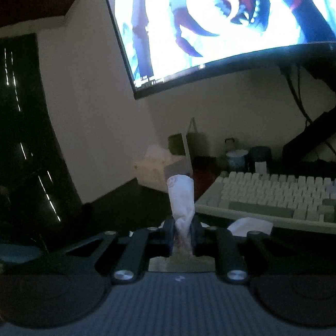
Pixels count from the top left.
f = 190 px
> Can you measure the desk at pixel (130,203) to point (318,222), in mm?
434 millimeters
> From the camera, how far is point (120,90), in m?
0.841 meters
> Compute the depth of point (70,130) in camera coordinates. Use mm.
1075 millimeters
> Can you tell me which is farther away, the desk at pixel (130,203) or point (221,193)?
the desk at pixel (130,203)
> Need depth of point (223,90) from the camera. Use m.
0.575 meters
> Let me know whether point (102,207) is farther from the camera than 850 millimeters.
nope
